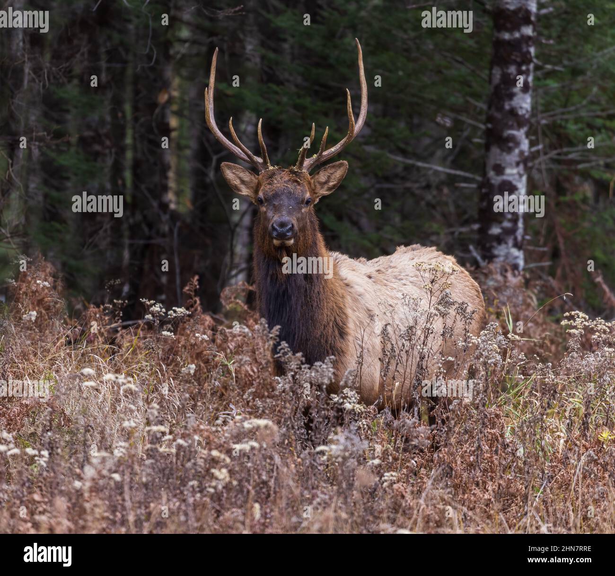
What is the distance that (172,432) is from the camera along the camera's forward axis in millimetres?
10930

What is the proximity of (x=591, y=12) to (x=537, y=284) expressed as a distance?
3.38 metres

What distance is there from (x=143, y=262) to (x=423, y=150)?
501 centimetres

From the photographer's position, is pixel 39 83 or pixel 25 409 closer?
pixel 25 409

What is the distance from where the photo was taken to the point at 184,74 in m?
26.2

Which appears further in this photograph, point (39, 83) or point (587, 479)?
point (39, 83)

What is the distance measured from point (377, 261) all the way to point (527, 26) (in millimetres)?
5032

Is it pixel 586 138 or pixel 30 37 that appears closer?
pixel 30 37

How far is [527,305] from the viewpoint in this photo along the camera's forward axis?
17453 millimetres

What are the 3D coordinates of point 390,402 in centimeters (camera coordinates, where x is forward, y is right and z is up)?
(1247, 62, -86)

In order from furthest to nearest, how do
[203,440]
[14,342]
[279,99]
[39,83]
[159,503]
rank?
1. [279,99]
2. [39,83]
3. [14,342]
4. [203,440]
5. [159,503]

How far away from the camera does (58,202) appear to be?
840 inches

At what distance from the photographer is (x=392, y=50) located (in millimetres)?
22812

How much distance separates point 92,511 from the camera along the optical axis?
7773mm

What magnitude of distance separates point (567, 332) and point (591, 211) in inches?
552

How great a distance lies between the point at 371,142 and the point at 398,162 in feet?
1.95

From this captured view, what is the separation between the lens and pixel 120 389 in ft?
37.7

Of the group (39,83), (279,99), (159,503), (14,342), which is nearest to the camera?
(159,503)

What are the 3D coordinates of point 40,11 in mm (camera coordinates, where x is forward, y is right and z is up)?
(17953, -2884, 2994)

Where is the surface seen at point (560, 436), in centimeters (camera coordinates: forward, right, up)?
(1127, 172, -101)

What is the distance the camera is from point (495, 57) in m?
18.9

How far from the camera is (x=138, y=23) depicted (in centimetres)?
2189
